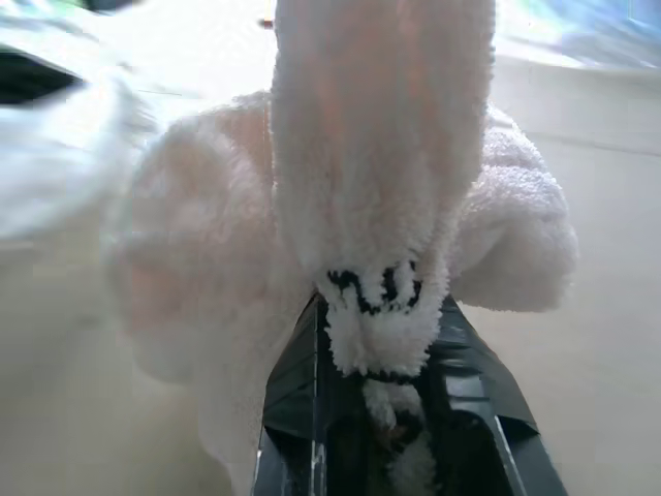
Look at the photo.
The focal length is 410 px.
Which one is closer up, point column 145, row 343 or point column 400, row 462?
point column 400, row 462

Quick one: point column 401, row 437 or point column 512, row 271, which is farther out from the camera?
point column 512, row 271

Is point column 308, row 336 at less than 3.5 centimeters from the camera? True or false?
False

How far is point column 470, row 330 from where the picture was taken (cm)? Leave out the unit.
6.3

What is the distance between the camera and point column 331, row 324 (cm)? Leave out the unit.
6.1

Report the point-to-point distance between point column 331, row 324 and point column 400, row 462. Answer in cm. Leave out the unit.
2.3

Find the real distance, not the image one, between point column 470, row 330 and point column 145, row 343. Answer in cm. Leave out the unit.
8.9

